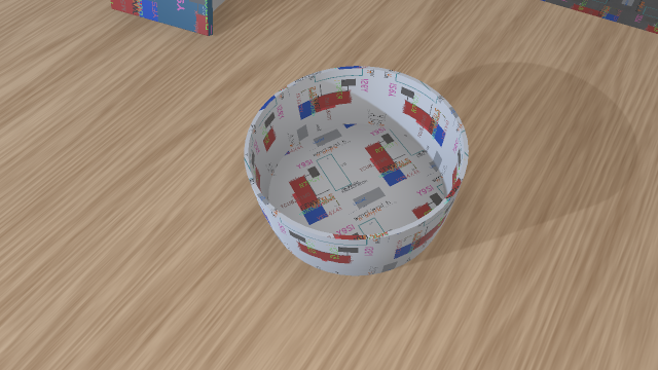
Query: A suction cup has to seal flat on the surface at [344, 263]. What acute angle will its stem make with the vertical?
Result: 86 deg
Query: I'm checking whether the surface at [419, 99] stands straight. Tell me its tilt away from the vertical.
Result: 1 deg
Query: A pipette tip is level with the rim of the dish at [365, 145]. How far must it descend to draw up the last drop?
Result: 5.3 centimetres
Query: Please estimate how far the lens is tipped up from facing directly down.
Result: 34 deg
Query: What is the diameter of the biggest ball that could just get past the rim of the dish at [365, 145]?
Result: 13.0 centimetres
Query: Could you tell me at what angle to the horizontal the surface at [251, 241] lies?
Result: 0 deg
